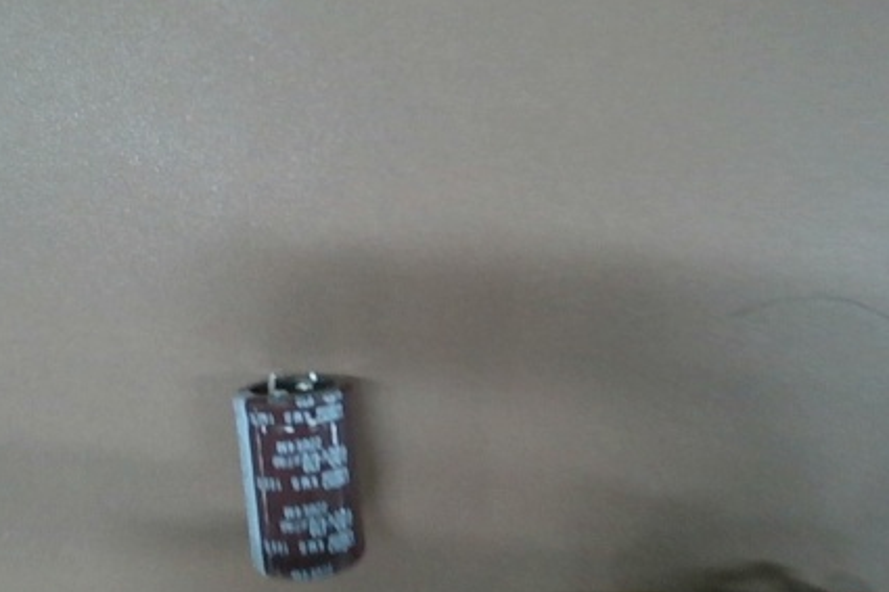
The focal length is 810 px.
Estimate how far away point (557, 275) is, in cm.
21.4
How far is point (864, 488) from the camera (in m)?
0.220
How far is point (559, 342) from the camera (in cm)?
21.7
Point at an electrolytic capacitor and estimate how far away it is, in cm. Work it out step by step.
Position in the image: (300, 473)
Edges: (244, 482), (354, 470)
Size in pixels = √((354 - 244)² + (482 - 470)²) = 111 px
True size ≈ 2.8 cm
Distance from the camera = focal length · true size / size in pixels = 810 · 2.8 / 111 = 20.4 cm
